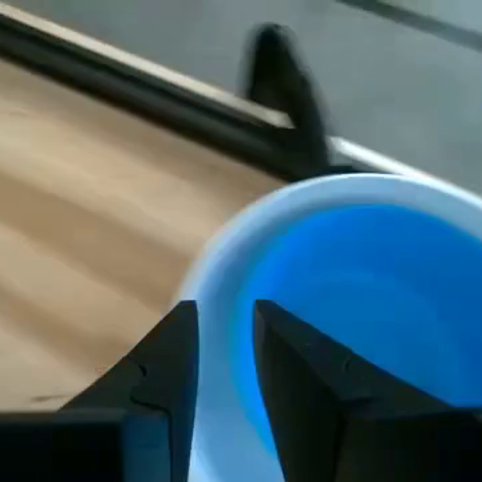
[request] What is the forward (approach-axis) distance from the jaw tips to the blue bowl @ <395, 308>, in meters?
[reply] 0.076 meters
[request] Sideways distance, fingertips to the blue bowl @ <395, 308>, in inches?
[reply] right 3.2 inches
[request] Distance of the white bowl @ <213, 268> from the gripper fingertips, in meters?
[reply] 0.060 meters
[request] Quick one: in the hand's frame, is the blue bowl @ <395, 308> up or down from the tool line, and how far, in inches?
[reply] down 1.6 inches
